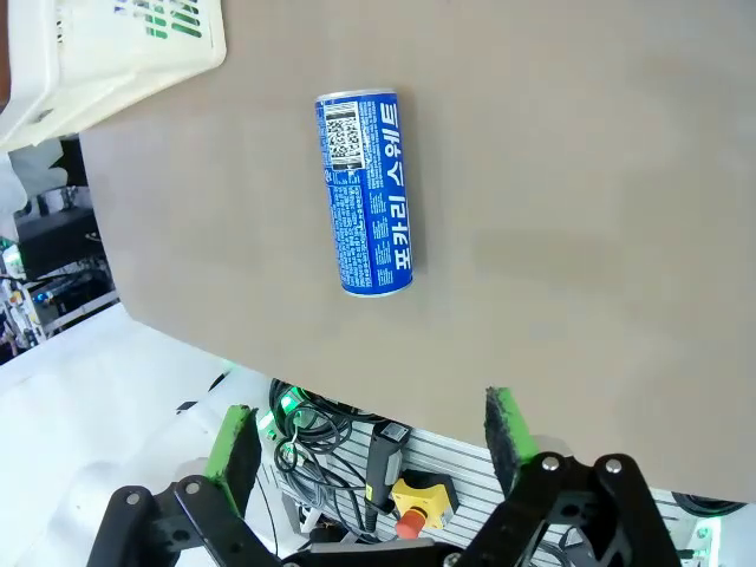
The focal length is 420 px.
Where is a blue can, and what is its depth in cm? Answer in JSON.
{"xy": [358, 121], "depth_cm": 22.7}
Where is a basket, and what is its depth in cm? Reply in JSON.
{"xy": [88, 58], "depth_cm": 21.7}
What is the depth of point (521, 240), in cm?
25.0
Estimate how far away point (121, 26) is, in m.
0.232
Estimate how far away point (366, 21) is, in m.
0.230
